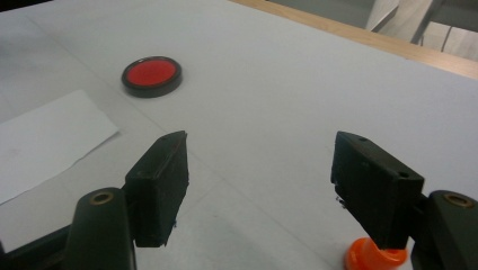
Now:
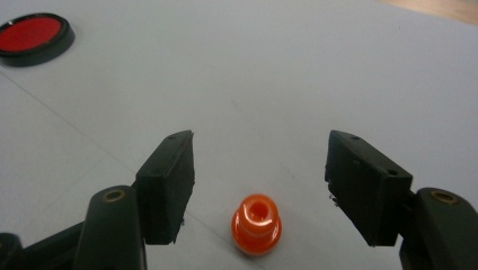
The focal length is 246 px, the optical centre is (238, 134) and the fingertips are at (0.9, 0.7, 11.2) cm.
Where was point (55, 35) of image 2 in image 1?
[172, 76]
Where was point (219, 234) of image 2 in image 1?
[330, 263]
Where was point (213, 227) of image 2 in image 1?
[325, 256]
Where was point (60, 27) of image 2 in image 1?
[175, 70]
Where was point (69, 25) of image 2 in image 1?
[181, 69]
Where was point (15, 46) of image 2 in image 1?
[141, 81]
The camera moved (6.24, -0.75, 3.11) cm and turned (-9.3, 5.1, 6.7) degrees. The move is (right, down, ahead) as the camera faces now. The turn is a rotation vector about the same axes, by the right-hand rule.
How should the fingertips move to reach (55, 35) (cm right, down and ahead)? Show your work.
Same point in image 1: (172, 76)
Lens distortion: small
Corrected for the turn = (172, 76) rotated by (9.3, -5.1, -6.7) degrees = (134, 40)
Parallax in x = 134 - 55 = 79 px
Pixels from centre = 134 - 238 = -104 px
Depth = (focal length · move right - pixels from centre · move ahead) / parallax = (246 · 6.24 - (-104) · 3.11) / 79 = (1535.04 - (-323.44)) / 79 = 1858.48 / 79 = 23.5 cm
Right of the camera ≈ -17.7 cm
Down from the camera ≈ -9.6 cm
Offset = (right, down, depth) - fingertips = (-17.7, -9.6, 23.5) - (0.9, 0.7, 11.2) = (-18.6, -10.3, 12.3) cm
Between the fingers? no
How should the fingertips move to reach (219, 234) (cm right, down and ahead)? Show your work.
Same point in image 1: (330, 263)
Lens distortion: small
Corrected for the turn = (330, 263) rotated by (9.3, -5.1, -6.7) degrees = (312, 204)
Parallax in x = 312 - 219 = 93 px
Pixels from centre = 312 - 238 = 74 px
Depth = (focal length · move right - pixels from centre · move ahead) / parallax = (246 · 6.24 - 74 · 3.11) / 93 = (1535.04 - 230.14) / 93 = 1304.9 / 93 = 14.0 cm
Right of the camera = (x - centre x) · depth / focal length = (219 - 238) · 14.0 / 246 = -1.1 cm
Down from the camera = (y - centre y) · depth / focal length = (234 - 134) · 14.0 / 246 = 5.7 cm
Offset = (right, down, depth) - fingertips = (-1.1, 5.7, 14.0) - (0.9, 0.7, 11.2) = (-2.0, 5.0, 2.8) cm
Between the fingers? no
